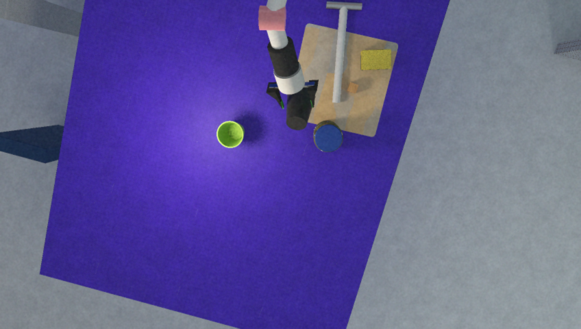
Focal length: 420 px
Q1. The sponge seen at (x=375, y=59) and the cup seen at (x=298, y=110): which is further from the camera?
A1. the sponge

Q2. how about the jar seen at (x=327, y=136), is it farther than 3 m from the camera
(Y/N)
A2. N

Q3. Who's farther from the camera here, the surface at (x=338, y=1) or the surface at (x=543, y=183)?
A3. the surface at (x=543, y=183)

Q4. Tell me the distance between the camera and the surface at (x=320, y=144).
A4. 1.26 m

Q5. The surface at (x=278, y=32) — depth?
A5. 0.94 m

